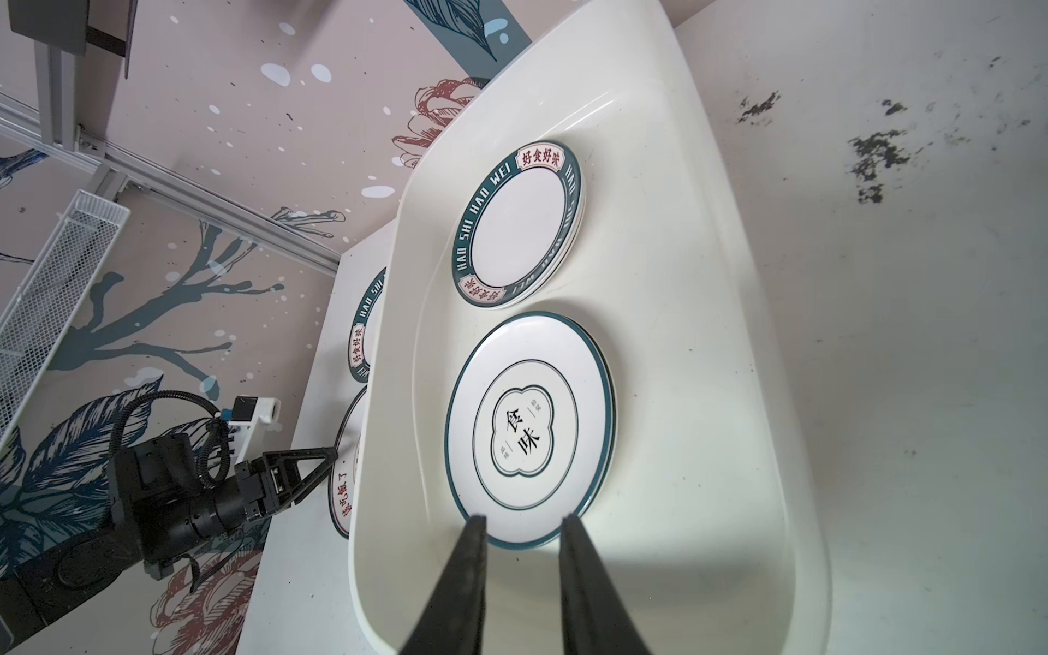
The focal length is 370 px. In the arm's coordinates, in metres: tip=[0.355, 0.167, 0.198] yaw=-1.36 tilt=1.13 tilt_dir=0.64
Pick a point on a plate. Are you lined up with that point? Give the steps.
Plate: pixel (529, 430)
Going straight down, the gripper lands at: (720, 531)
Offset right in the image ~ -0.130 m
Offset up in the image ~ 0.071 m
Image right, in the arm's axes = (cos(yaw), sin(yaw)) = (cos(-1.36), sin(-1.36)) = (0.209, -0.978)
Image up, in the arm's axes = (-sin(yaw), cos(yaw)) = (0.978, 0.209)
Move = offset right * image right + offset up * image up = -0.130 * (0.209, -0.978) + 0.071 * (0.978, 0.209) = (0.042, 0.142) m
Goal = tip + move = (0.355, 0.167) + (0.042, 0.142) = (0.397, 0.309) m
Length of the move = sqrt(0.042**2 + 0.142**2) = 0.148 m
Lined up (within 0.02 m)? 0.148 >= 0.02, so no
